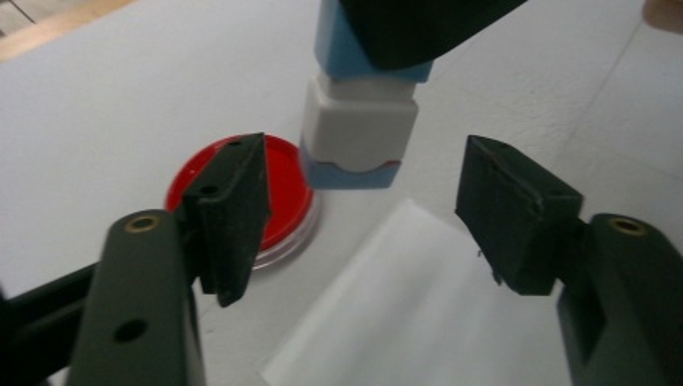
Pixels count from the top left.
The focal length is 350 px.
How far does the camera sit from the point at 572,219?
7.6 cm

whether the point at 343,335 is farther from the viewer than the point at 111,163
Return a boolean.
false

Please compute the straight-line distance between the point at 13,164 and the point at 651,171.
37.8 cm

